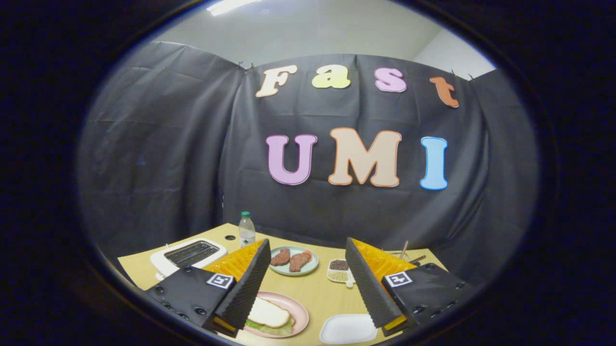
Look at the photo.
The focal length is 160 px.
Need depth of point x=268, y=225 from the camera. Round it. Approx. 85 cm
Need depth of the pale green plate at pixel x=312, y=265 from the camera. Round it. Approx. 51 cm
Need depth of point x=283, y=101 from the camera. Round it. Approx. 78 cm
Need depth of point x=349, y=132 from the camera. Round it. Approx. 71 cm
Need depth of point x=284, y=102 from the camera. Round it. Approx. 78 cm
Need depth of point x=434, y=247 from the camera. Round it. Approx. 59 cm
